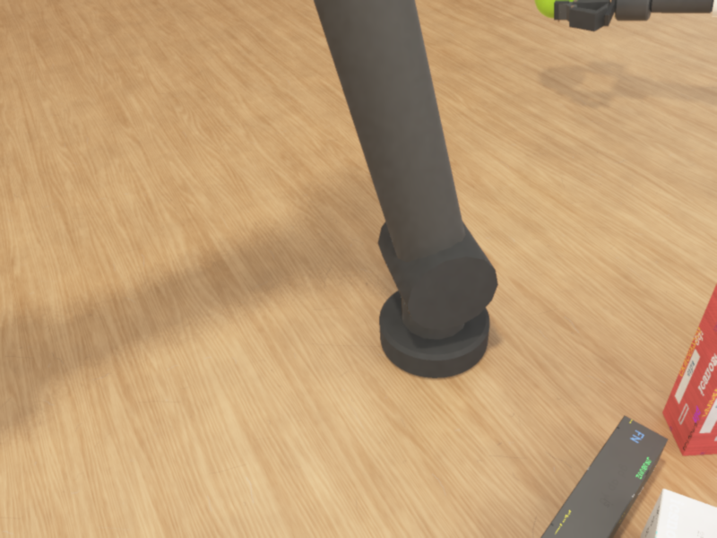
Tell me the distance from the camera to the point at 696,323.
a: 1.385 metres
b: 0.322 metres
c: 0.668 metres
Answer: c: 0.668 metres
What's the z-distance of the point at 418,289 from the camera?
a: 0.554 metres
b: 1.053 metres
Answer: a: 0.554 metres
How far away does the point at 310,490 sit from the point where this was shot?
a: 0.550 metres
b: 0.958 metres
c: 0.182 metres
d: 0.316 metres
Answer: a: 0.550 metres
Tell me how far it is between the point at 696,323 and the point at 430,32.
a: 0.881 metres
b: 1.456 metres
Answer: a: 0.881 metres
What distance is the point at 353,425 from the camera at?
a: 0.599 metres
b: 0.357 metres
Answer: a: 0.599 metres
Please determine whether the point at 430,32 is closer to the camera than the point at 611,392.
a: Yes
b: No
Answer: b: No
